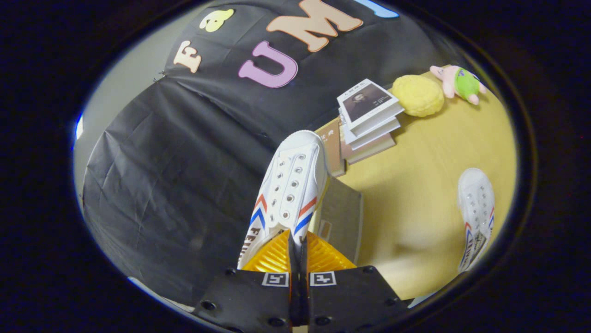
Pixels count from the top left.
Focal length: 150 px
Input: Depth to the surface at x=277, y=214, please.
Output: ~13.6 cm.
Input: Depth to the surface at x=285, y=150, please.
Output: ~16.9 cm.
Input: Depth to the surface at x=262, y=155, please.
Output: ~100.9 cm.
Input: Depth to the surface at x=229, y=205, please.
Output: ~82.4 cm.
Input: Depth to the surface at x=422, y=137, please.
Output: ~27.7 cm.
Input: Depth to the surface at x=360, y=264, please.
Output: ~26.5 cm.
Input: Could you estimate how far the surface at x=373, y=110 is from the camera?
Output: ~32.4 cm.
